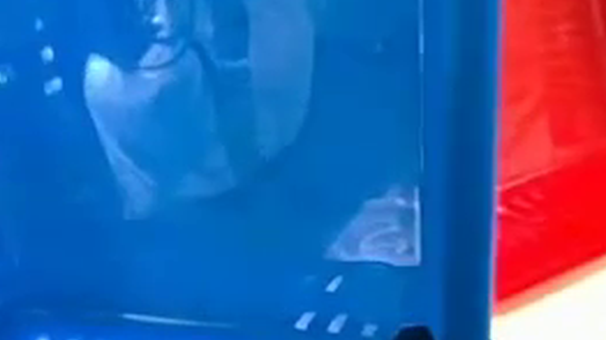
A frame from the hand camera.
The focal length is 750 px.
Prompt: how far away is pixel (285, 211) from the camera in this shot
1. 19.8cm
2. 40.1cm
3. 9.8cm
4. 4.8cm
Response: 1

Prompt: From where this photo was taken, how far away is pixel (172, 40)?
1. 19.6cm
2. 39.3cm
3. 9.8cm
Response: 1

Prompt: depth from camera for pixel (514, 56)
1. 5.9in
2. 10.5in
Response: 2

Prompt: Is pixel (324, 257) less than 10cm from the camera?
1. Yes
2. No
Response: 2

